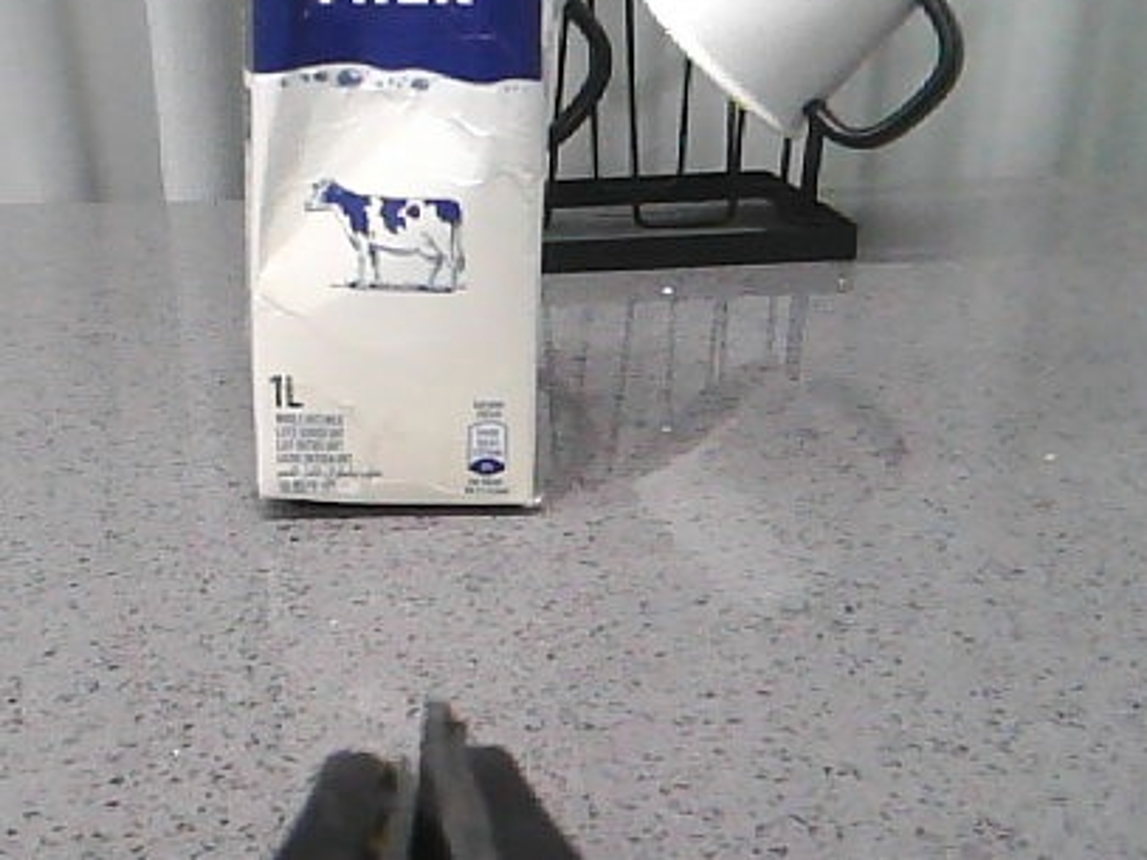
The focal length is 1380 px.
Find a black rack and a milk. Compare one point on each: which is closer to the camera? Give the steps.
Black rack: pixel (627, 215), depth ≈ 68.2 cm
Milk: pixel (395, 26), depth ≈ 31.9 cm
Comparison: 31.9 < 68.2
Closer to the camera: milk
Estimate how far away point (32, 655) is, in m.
0.31
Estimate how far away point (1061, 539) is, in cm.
34.4
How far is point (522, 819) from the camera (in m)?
0.10
